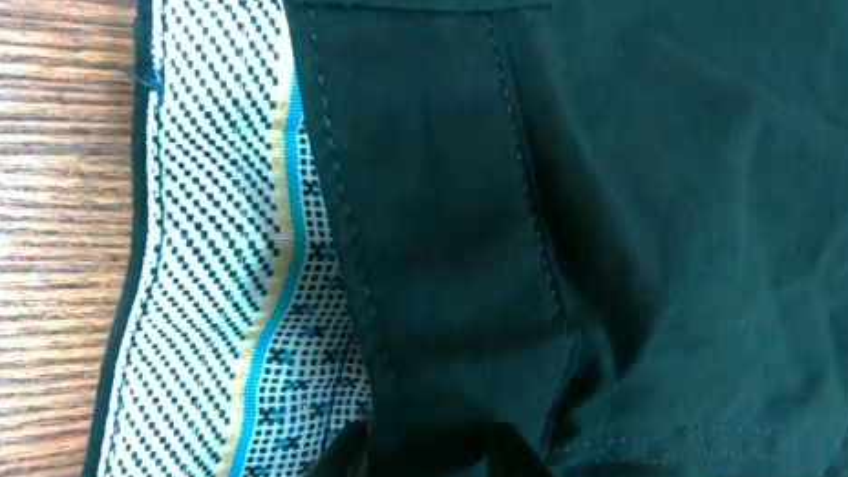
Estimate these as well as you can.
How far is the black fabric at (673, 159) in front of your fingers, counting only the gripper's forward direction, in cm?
5.3
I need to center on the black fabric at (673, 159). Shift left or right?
right
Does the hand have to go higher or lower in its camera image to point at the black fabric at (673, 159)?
up
